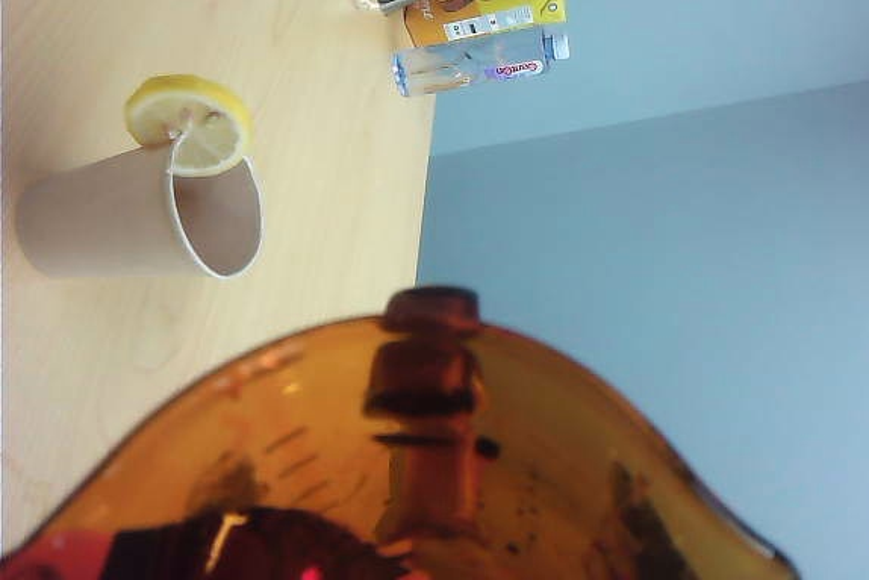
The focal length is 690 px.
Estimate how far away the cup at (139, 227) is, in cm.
32.9
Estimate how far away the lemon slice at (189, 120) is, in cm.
30.9
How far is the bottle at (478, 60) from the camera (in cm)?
93.6
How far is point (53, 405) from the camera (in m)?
0.339
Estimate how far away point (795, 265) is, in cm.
211.2
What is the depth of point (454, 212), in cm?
258.1
